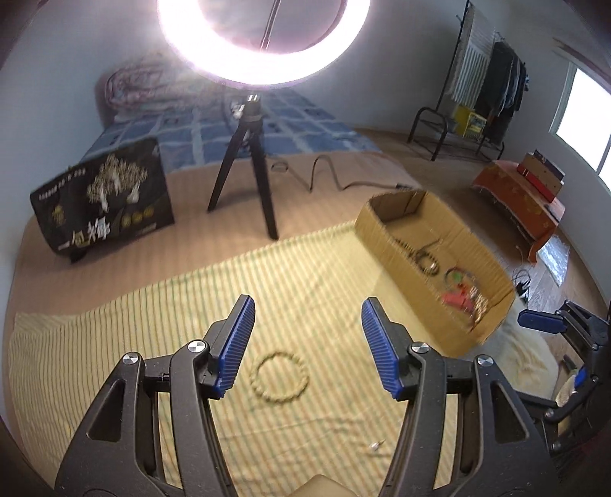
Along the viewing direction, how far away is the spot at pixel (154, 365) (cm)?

7 centimetres

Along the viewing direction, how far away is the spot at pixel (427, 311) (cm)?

26 centimetres

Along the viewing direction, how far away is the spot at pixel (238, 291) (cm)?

28 centimetres

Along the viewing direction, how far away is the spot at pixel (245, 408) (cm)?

18 centimetres

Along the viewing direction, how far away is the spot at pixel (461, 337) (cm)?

21 centimetres

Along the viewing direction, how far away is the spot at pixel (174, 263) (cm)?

29 centimetres

